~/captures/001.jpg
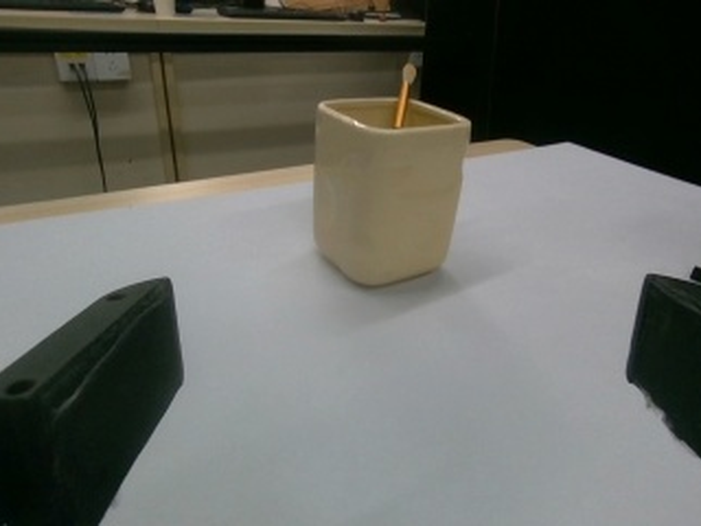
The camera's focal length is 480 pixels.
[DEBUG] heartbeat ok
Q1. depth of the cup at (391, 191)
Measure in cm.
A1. 28.2 cm

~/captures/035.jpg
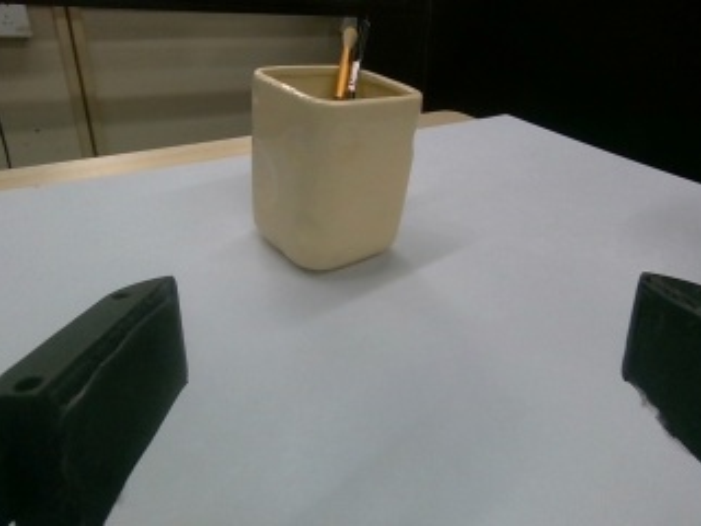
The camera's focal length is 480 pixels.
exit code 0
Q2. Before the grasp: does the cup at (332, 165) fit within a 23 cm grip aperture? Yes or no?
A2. yes

